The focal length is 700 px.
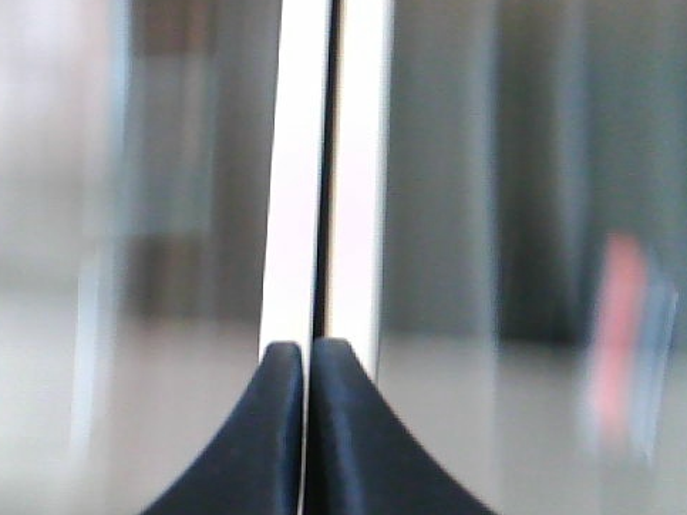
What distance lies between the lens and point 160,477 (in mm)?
488

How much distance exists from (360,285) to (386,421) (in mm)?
88

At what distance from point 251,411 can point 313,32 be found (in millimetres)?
146

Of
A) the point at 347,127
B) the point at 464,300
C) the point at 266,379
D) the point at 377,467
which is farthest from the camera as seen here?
the point at 464,300

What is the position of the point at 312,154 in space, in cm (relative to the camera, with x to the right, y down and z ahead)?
(-0.9, -3.0, 19.9)

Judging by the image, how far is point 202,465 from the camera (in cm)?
8.4

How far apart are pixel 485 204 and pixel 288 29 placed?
625mm

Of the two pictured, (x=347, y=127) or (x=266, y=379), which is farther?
(x=347, y=127)

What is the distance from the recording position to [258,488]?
78 mm

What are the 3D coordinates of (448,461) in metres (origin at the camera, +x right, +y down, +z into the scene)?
(0.076, 0.148, 0.532)

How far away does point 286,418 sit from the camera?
96 mm

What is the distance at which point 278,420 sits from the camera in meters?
0.093

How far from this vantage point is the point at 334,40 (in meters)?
0.208

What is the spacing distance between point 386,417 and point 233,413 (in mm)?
20

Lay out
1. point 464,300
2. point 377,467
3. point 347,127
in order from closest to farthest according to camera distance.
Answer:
point 377,467, point 347,127, point 464,300

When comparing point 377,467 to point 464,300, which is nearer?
point 377,467

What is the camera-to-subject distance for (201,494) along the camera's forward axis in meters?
0.077

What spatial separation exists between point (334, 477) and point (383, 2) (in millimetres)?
165

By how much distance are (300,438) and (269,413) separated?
0.016 metres

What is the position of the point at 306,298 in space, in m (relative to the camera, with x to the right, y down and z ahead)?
(-0.009, 0.010, 0.177)

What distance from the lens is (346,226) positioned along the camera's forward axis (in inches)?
7.39

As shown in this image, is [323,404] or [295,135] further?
[295,135]

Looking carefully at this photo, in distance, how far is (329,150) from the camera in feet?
0.650
